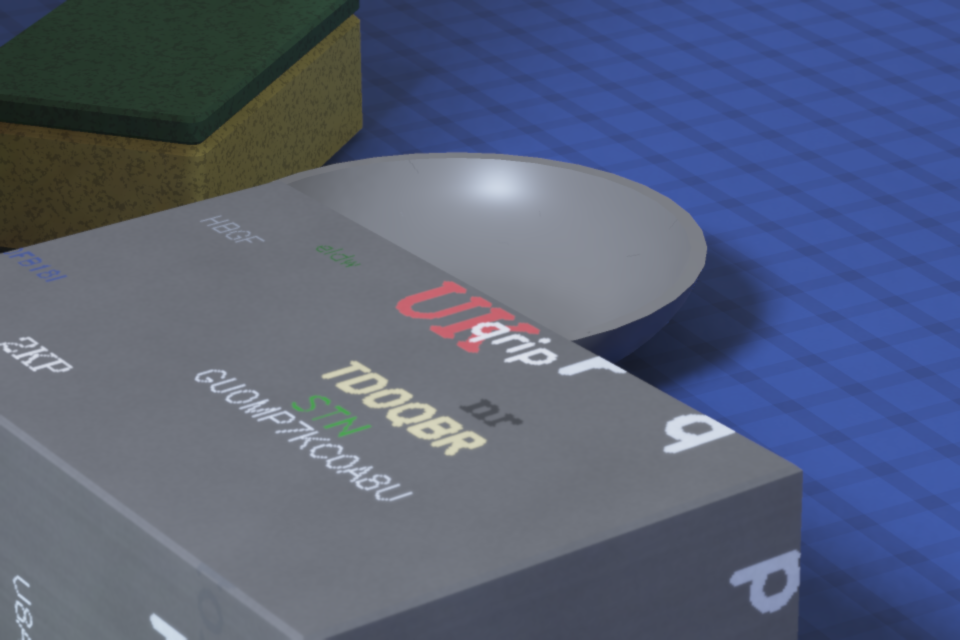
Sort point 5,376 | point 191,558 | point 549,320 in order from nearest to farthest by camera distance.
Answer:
1. point 191,558
2. point 5,376
3. point 549,320

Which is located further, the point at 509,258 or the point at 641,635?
the point at 509,258

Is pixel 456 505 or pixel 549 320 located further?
pixel 549 320

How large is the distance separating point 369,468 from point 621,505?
1.37 inches

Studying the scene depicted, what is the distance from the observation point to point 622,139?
28.87 inches

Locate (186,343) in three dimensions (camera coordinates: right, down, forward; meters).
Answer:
(-0.042, 0.003, 0.481)

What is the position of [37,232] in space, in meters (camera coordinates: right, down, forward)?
(-0.088, -0.017, 0.672)

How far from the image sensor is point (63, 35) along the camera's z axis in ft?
2.28

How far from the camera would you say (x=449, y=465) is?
17.51 inches

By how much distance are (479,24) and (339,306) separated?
31.9 cm

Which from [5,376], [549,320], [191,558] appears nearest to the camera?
[191,558]

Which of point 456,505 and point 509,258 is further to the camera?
point 509,258

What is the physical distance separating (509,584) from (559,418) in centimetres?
4.3

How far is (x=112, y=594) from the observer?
1.453 ft

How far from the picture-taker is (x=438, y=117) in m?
0.75

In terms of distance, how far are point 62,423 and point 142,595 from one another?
33mm

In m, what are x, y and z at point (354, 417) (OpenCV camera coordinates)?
(-0.017, 0.013, 0.458)

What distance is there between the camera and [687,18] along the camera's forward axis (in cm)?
80.6

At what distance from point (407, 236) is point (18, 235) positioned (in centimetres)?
7.9

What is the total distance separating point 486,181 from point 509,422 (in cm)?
21.1

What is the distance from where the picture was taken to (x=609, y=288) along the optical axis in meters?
0.64

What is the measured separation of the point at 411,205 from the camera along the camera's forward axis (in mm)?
663

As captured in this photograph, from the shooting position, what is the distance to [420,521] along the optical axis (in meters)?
0.43
